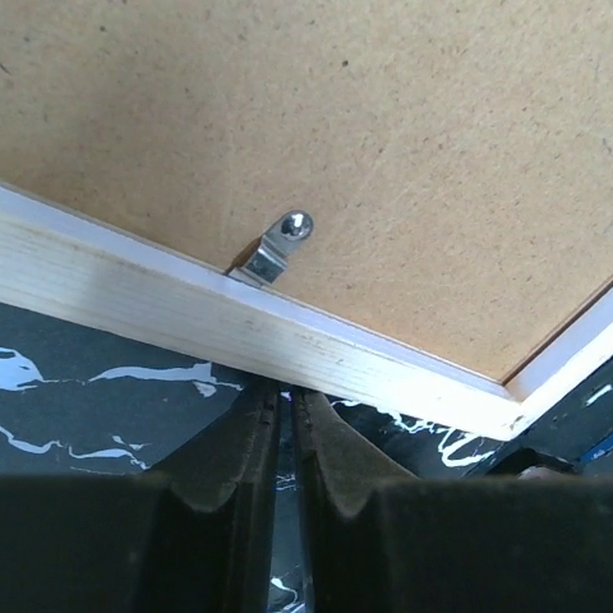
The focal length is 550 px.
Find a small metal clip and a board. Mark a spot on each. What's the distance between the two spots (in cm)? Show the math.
Small metal clip: pixel (285, 235), depth ≈ 11.7 cm
Board: pixel (496, 137), depth ≈ 11.6 cm
Gap in the image plane ≈ 4.9 cm
Depth gap = 11.7 − 11.6 = 0.1 cm
Straight-line distance = √(gap in the image plane² + depth gap²) = √(4.9² + 0.1²) = 4.9 cm
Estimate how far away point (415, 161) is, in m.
0.12
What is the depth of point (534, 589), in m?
0.03
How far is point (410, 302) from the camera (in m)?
0.14
